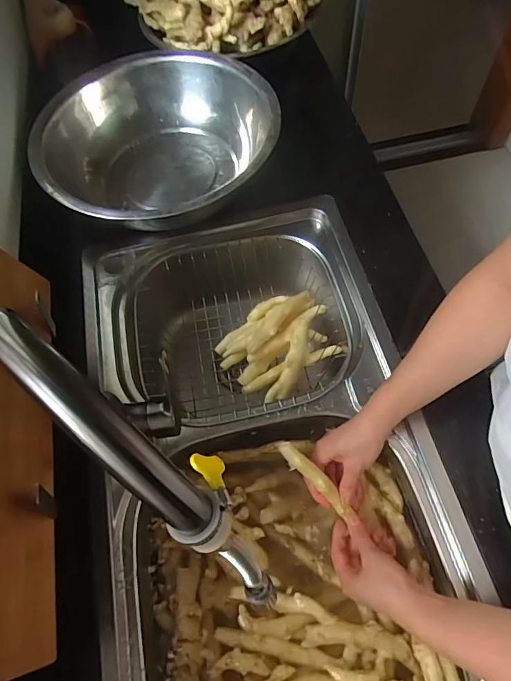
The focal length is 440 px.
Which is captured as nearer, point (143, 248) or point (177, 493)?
point (177, 493)

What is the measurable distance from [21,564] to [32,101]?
0.961m

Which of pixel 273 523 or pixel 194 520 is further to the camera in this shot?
pixel 273 523

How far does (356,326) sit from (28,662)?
1.641 feet

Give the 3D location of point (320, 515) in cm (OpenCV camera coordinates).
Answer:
(8.5, 22.8, 57.6)

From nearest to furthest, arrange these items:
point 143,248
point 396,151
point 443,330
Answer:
point 443,330
point 143,248
point 396,151

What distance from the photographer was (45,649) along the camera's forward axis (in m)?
0.361

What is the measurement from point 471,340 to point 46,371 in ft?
1.265

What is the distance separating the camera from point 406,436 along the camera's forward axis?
0.537 m

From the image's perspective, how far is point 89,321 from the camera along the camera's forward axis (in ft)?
2.107

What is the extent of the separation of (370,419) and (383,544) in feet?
0.514

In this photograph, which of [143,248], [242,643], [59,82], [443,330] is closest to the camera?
[443,330]

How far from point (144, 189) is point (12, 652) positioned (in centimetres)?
64.7

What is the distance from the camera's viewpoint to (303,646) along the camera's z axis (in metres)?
0.496

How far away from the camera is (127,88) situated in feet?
2.505

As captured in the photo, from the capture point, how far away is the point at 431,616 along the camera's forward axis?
40.7 cm

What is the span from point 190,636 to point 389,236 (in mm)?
594

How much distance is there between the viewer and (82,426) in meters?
0.202

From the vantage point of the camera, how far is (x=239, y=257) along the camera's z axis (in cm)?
73.3

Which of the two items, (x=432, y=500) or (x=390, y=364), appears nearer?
(x=432, y=500)

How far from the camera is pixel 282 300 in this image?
2.274ft

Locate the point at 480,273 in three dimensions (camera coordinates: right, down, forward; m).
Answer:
(0.215, -0.064, 0.423)

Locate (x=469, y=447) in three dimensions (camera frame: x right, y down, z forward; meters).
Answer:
(0.251, 0.126, 0.518)
